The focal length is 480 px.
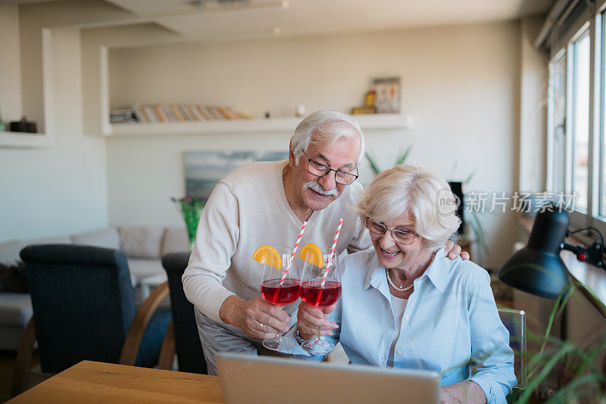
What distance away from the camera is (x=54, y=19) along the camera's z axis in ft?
16.6

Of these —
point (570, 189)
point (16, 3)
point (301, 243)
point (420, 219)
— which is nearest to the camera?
point (420, 219)

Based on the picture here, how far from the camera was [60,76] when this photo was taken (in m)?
5.53

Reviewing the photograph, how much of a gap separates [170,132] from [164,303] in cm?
253

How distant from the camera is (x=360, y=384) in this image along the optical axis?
2.61 feet

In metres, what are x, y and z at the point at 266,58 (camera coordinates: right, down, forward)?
(-0.43, -1.68, 5.65)

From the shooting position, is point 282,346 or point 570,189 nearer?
point 282,346

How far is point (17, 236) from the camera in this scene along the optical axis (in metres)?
5.05

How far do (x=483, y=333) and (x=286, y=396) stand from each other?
0.76 m

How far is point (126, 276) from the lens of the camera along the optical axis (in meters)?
2.54

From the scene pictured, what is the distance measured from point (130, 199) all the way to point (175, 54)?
1.92 metres

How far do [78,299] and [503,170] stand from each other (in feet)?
13.6

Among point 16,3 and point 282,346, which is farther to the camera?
point 16,3

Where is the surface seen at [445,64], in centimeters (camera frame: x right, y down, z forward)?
(150, -144, 505)

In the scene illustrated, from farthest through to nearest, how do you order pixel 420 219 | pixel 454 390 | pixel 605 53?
1. pixel 605 53
2. pixel 420 219
3. pixel 454 390

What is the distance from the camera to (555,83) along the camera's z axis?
4277 mm

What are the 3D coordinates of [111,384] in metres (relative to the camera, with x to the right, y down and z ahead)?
(-0.48, 0.46, 1.22)

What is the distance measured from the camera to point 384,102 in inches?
203

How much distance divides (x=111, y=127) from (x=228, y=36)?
190cm

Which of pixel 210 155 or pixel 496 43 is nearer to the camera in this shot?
pixel 496 43

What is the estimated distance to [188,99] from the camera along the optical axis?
595 centimetres

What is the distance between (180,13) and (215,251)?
11.6 ft

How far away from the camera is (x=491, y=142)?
499cm
